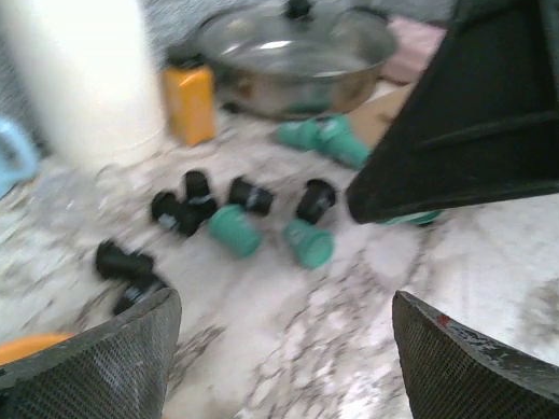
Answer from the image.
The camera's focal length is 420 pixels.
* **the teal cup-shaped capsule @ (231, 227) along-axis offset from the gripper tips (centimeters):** 17.0
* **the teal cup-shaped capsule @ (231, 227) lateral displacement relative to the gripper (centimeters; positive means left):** 4.5
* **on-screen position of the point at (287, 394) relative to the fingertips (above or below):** below
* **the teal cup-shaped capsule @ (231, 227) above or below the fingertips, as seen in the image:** above
